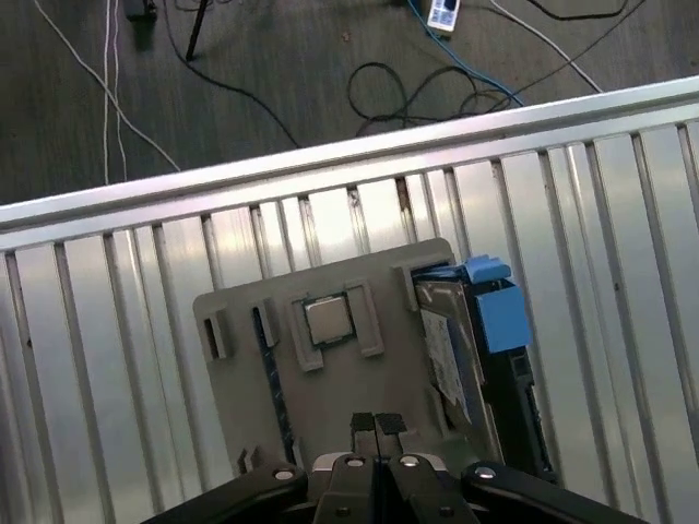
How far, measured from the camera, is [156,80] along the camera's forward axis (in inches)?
47.09

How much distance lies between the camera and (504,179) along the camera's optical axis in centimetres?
35.4

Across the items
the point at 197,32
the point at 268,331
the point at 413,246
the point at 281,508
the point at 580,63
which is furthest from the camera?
the point at 580,63

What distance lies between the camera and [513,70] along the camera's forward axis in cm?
121.5

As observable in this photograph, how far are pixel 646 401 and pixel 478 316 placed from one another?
0.853 feet

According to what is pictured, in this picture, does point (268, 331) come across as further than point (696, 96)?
No

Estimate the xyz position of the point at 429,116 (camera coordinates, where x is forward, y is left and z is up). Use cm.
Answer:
(120.7, -23.1, 42.1)

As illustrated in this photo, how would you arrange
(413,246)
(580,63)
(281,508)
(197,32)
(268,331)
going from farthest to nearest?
(580,63) → (197,32) → (413,246) → (268,331) → (281,508)

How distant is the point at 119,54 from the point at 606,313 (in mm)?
1352

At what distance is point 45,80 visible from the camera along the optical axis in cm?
119.4

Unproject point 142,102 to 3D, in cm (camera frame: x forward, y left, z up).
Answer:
(119.5, 56.8, 45.9)

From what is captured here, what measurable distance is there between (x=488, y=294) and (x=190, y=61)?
1.27 m

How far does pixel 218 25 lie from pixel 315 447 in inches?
48.58

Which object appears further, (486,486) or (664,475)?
(664,475)

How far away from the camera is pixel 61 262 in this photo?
34.9cm

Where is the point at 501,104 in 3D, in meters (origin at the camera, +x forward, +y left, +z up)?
(1.212, -0.436, 0.458)

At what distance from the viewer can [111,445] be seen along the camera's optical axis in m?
0.34

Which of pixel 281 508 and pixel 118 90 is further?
pixel 118 90

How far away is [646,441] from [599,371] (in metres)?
0.07

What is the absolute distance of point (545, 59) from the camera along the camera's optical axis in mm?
1218

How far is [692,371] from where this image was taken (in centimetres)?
35.1

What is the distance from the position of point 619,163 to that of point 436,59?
98.8cm

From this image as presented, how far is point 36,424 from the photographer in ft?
1.12
